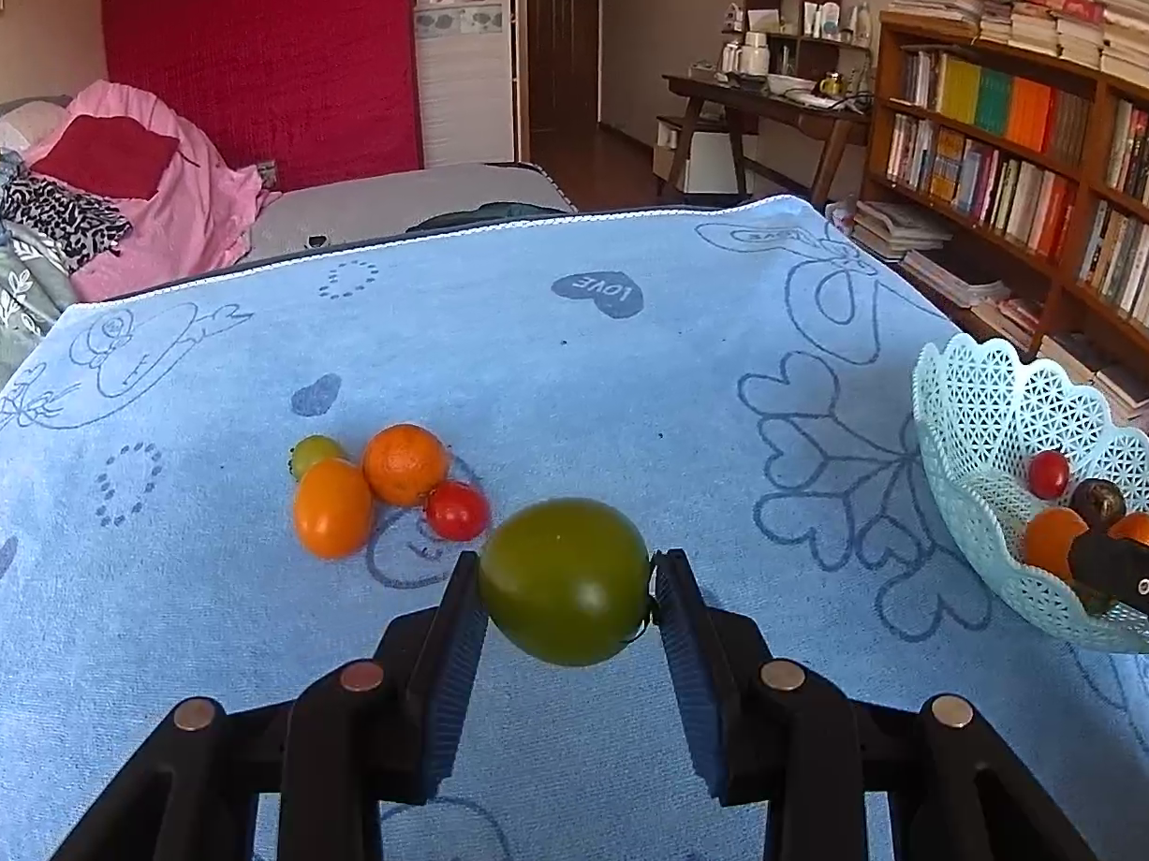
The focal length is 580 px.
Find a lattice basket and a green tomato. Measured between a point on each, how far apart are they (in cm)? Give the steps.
Lattice basket: pixel (981, 401), depth ≈ 28.0 cm
Green tomato: pixel (562, 581), depth ≈ 10.0 cm
Difference across the image ≈ 24.8 cm
Depth difference = 28.0 - 10.0 = 18.0 cm
Straight-line distance = √(difference across the image² + depth difference²) = √(24.8² + 18.0²) = 30.6 cm
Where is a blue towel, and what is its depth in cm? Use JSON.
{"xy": [204, 643], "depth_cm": 19.3}
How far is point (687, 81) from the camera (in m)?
2.19
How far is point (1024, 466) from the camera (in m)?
0.27
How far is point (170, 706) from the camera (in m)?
0.17
